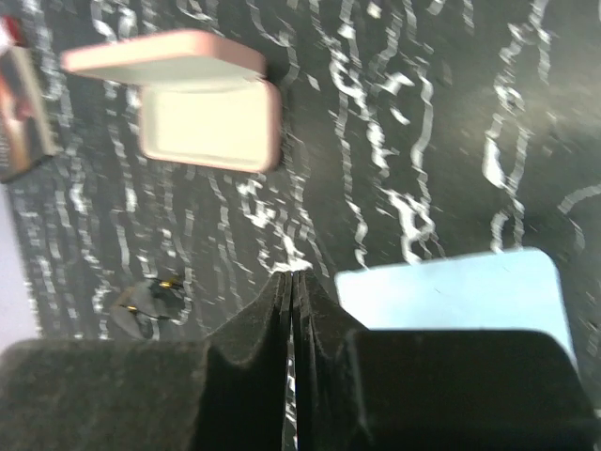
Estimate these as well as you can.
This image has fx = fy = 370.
Please determine how far apart point (39, 107) and point (445, 157) are. Answer in m. Leave out the unit. 0.530
Estimate depth: point (445, 157). Answer in m. Leave out the unit. 0.224
Estimate the camera's range to point (408, 201). Answer in m. Leave out the unit. 0.242
Please tell me the depth of point (558, 303) as seen from the camera. Answer in m. Leave out the unit. 0.205
Is point (39, 107) in front of point (275, 48), as seen from the camera? no
Depth estimate for point (468, 76), please. Answer in m. Leave out the unit. 0.209
Is point (475, 24) nearer than 0.36 m to the camera or not? yes
